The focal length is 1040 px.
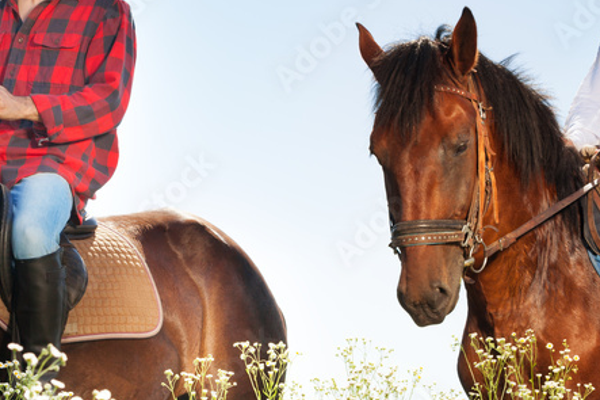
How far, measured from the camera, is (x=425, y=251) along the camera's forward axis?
15.5 feet

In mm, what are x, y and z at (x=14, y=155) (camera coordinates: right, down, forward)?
(-1641, -256, 5897)

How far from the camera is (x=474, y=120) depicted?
506cm

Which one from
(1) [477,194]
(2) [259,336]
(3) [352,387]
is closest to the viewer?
(3) [352,387]

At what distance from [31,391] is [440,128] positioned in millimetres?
2385

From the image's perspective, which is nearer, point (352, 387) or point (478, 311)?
point (352, 387)

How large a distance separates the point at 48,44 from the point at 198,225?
1.71m

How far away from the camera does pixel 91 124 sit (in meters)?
5.88

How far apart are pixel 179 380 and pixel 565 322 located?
2.42m

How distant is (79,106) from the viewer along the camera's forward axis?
583 cm

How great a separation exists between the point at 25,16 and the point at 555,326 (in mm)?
3560

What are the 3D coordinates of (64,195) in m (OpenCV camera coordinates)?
(-1.28, -0.02, 5.60)

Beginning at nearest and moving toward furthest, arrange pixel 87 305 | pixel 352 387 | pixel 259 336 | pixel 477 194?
pixel 352 387
pixel 477 194
pixel 87 305
pixel 259 336

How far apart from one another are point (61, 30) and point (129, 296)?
1.63 meters

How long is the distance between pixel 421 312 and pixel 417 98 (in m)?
1.00

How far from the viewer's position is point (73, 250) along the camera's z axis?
5810 mm

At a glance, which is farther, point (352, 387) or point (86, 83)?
point (86, 83)

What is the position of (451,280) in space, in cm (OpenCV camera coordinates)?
(69, 37, 475)

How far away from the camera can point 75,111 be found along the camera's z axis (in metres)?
5.81

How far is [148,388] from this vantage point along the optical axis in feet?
20.3

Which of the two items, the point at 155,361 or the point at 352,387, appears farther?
the point at 155,361

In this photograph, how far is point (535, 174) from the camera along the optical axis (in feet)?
17.5

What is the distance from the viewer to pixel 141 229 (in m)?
6.84
